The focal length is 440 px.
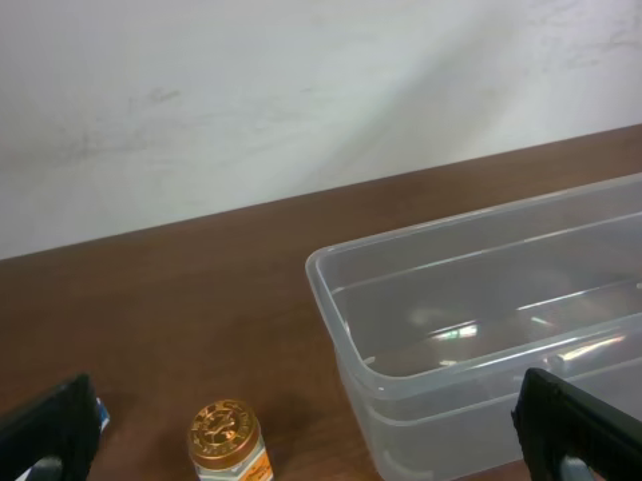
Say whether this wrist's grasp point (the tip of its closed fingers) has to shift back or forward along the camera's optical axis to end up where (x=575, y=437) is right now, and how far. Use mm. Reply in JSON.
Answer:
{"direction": "back", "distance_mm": 20}

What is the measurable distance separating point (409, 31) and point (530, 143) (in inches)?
10.77

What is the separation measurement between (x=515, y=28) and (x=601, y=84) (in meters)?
0.184

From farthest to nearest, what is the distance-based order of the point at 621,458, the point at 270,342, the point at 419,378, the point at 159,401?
the point at 270,342
the point at 159,401
the point at 419,378
the point at 621,458

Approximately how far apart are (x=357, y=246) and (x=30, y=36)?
46.5 cm

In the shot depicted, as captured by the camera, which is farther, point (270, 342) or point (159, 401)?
point (270, 342)

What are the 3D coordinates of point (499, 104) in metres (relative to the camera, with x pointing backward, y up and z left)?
(-0.652, 0.203, -0.266)

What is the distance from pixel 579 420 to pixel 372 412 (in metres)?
0.145

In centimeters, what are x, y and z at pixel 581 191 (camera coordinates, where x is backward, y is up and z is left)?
(-32.6, 3.6, -19.4)

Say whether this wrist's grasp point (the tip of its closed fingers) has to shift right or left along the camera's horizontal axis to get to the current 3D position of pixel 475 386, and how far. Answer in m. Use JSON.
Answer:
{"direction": "right", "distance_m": 0.075}

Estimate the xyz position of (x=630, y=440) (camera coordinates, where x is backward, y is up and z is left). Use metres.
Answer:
(-0.065, -0.030, -0.046)

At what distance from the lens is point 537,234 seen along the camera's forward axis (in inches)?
13.07

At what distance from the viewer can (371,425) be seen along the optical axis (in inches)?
8.79

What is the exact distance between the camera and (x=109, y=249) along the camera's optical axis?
1.858 ft

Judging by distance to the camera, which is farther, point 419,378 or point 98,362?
point 98,362

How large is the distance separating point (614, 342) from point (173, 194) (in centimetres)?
53.2

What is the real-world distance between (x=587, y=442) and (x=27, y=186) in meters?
0.645

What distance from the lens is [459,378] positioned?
0.641ft

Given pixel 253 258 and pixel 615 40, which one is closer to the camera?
pixel 253 258

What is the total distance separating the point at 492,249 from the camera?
12.90 inches

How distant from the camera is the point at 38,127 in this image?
52.3 cm

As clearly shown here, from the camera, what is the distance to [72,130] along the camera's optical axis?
533 mm

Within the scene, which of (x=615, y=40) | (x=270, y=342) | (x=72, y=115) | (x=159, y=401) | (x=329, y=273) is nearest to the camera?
(x=329, y=273)

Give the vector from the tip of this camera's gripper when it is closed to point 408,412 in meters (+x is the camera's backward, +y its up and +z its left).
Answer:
(-0.107, -0.046, -0.044)

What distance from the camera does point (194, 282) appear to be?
469mm

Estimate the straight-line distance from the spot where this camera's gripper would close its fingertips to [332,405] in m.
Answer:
0.227

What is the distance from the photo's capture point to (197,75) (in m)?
0.540
